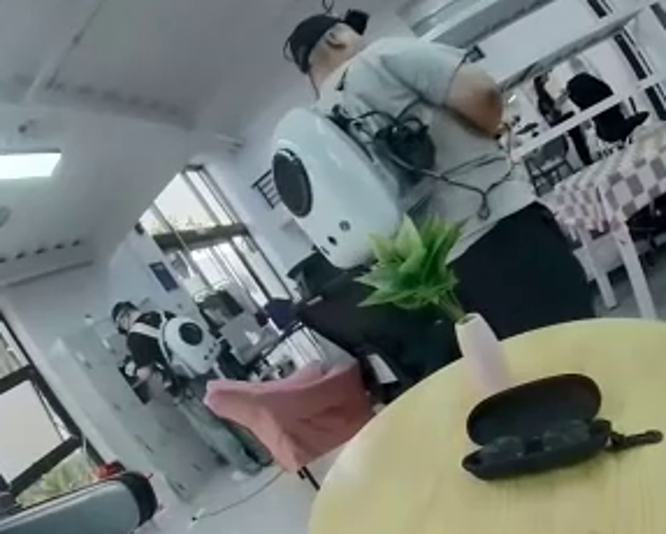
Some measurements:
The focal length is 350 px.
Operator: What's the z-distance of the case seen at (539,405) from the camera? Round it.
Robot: about 16 inches
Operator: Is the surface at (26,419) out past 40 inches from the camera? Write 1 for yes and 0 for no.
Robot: 1
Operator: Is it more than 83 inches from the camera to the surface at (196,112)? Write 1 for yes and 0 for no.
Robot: 1
